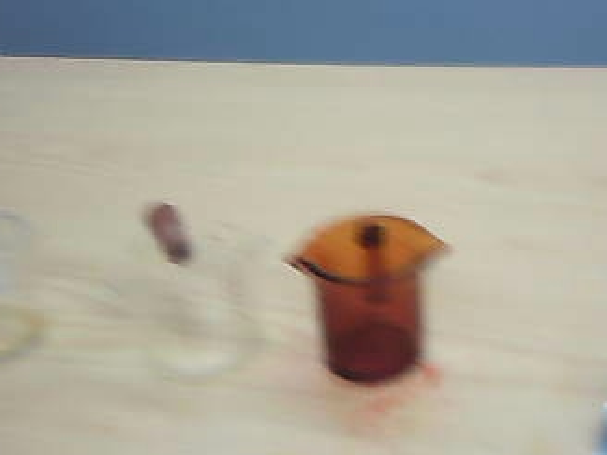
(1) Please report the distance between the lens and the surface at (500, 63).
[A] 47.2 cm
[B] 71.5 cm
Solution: [B]
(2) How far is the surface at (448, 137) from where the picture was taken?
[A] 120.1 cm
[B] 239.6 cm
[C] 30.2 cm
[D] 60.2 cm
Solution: [D]
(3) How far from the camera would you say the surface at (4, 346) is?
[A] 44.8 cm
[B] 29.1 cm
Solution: [A]
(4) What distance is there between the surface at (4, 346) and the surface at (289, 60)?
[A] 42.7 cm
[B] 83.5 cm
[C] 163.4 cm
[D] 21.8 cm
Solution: [A]
